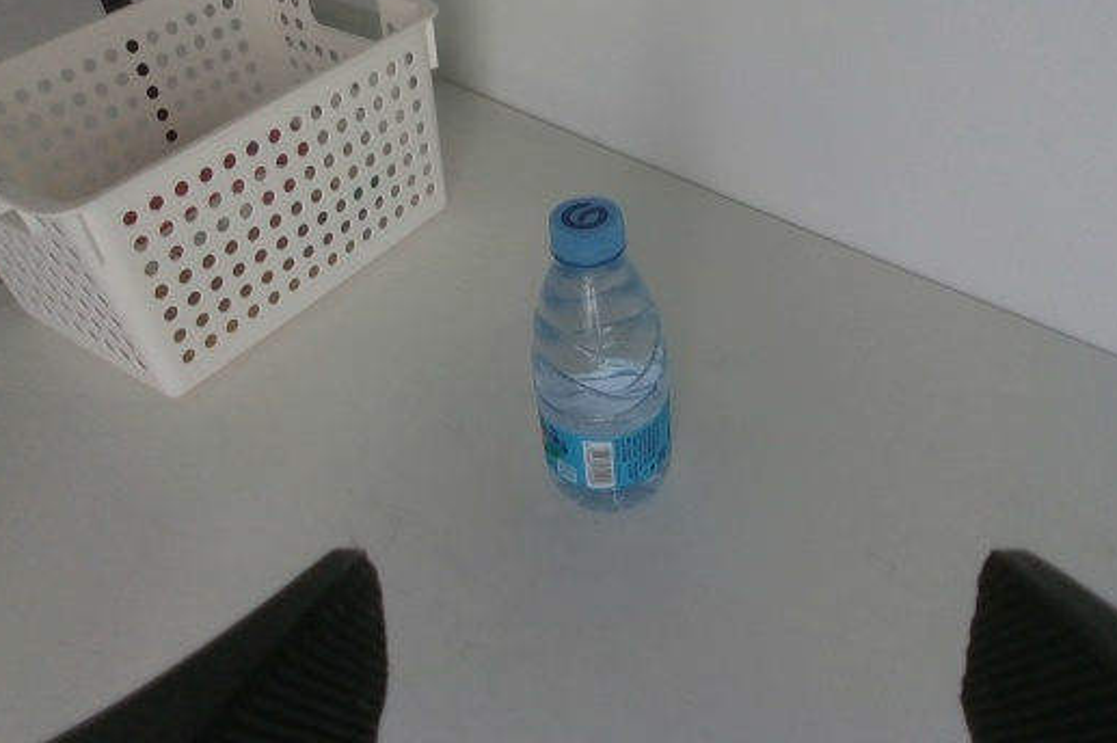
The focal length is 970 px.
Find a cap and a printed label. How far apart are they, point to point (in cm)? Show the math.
Cap: at (588, 217), depth ≈ 40.8 cm
Printed label: at (597, 463), depth ≈ 45.9 cm
Difference across the image ≈ 10.9 cm
Depth difference = 45.9 − 40.8 = 5.1 cm
Straight-line distance = √(difference across the image² + depth difference²) = √(10.9² + 5.1²) = 12.0 cm
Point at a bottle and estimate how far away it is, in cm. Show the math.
Position in the image: (597, 329)
Edge pixels: (532, 360), (663, 348)
Apparent size = √((663 − 532)² + (360 − 348)²) = 132 px
True size ≈ 6.0 cm
Distance = focal length × true size / apparent size = 970 × 6.0 / 132 = 44.1 cm
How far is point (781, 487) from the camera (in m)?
0.502
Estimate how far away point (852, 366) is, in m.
0.569
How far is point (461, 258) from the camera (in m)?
0.669
